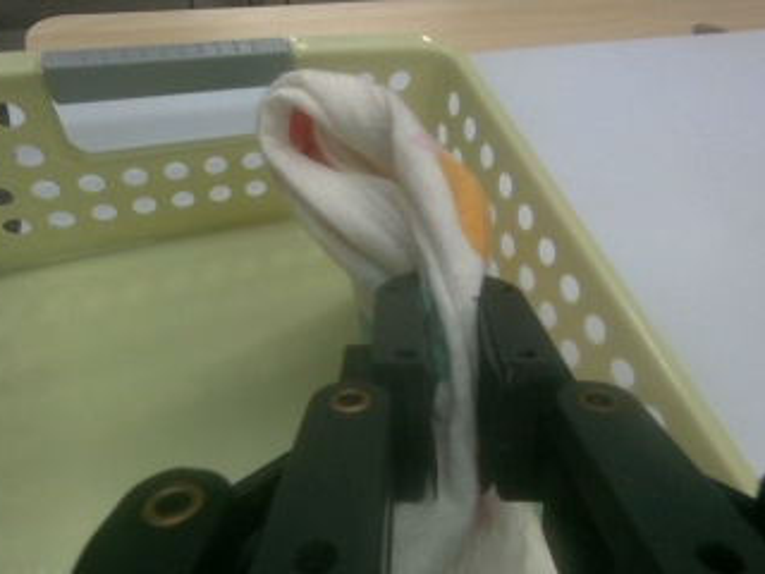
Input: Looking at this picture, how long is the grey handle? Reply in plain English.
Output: I'd put the grey handle at 7.7 centimeters.
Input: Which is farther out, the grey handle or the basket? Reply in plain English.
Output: The farther one is the basket.
